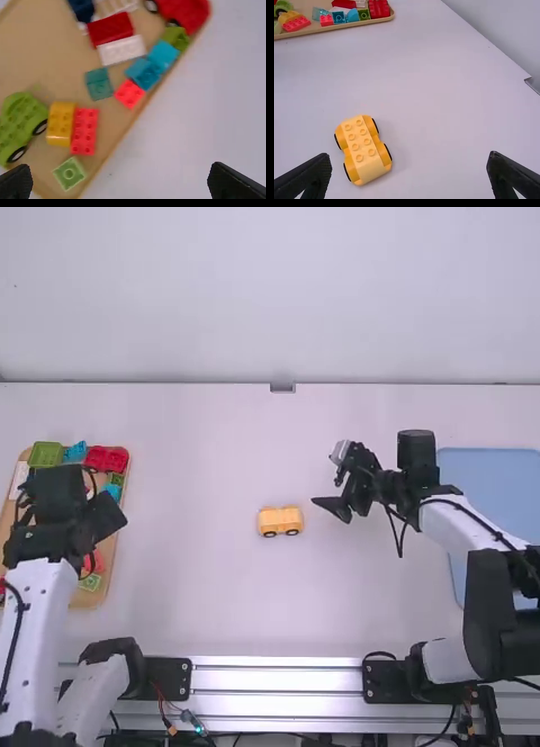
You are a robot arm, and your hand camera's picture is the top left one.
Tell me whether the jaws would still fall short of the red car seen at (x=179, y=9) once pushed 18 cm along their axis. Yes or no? yes
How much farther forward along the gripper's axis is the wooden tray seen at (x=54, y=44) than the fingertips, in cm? 22.6 cm
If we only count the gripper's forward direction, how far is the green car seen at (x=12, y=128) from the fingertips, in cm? 13.5 cm
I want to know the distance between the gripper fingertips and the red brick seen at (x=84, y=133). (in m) 0.166 m
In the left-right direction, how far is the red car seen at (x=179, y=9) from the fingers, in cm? right by 8.5 cm
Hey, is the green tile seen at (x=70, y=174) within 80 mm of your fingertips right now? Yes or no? no
